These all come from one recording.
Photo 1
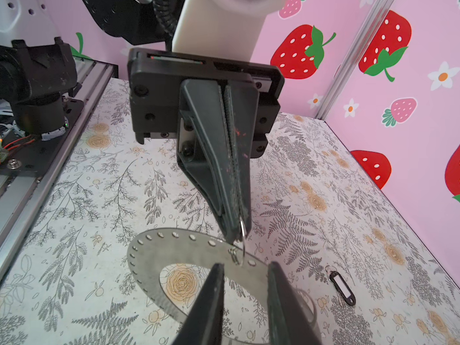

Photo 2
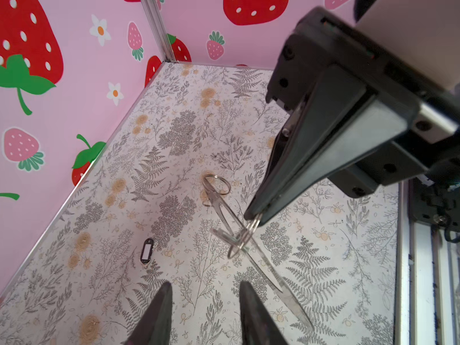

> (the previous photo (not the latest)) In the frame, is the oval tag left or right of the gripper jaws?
Right.
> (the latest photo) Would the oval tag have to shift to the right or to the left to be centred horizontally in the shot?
Right.
